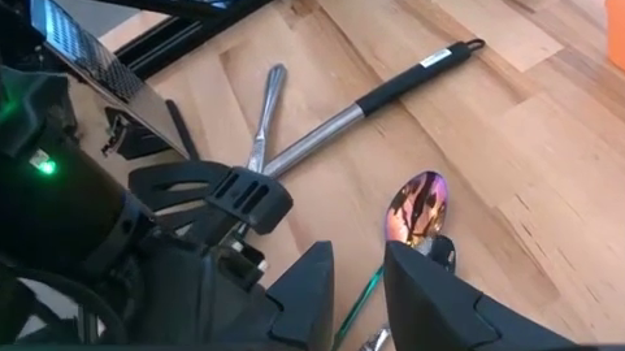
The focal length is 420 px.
Would pixel (44, 137) be more than 30 centimeters from the camera in this shot?
1) No
2) Yes

1

Would pixel (186, 277) be more than 50 centimeters from the camera in this shot?
1) Yes
2) No

2

Would pixel (530, 118) be more than 66 centimeters from the camera in this shot?
1) No
2) Yes

1

